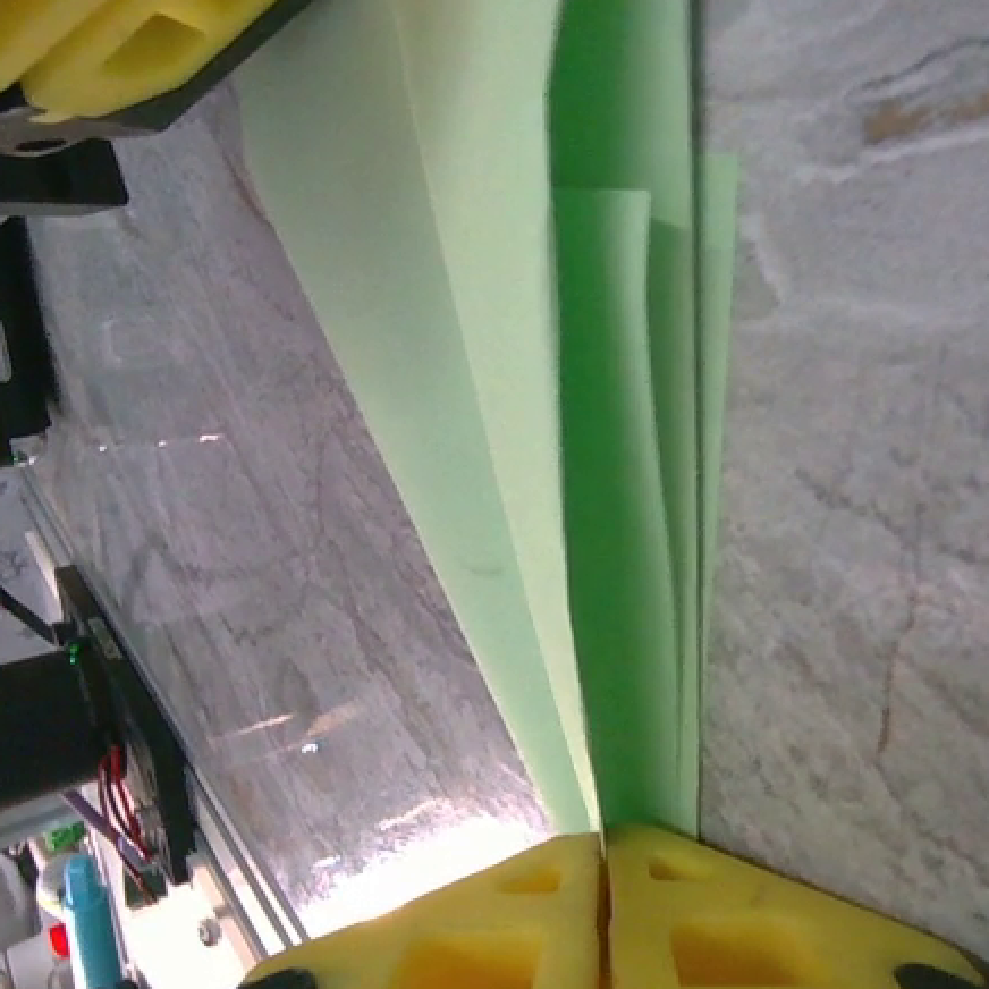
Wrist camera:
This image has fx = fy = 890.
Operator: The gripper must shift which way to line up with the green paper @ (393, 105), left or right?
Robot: Left.
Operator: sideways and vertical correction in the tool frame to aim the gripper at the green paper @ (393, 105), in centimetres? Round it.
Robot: Left 3 centimetres, up 7 centimetres.
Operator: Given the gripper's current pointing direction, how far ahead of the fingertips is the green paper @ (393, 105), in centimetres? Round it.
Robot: About 5 centimetres.
